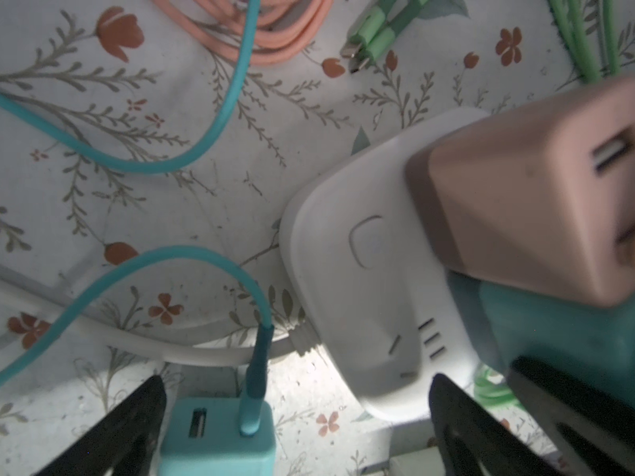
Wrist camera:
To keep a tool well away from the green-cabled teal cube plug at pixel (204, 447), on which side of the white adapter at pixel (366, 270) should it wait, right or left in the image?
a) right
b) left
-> a) right
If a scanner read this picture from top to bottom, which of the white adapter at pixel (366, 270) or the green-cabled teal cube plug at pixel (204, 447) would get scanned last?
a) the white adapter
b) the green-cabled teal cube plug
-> b) the green-cabled teal cube plug
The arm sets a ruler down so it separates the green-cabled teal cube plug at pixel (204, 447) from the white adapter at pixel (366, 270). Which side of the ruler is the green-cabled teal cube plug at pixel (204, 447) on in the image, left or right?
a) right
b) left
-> b) left
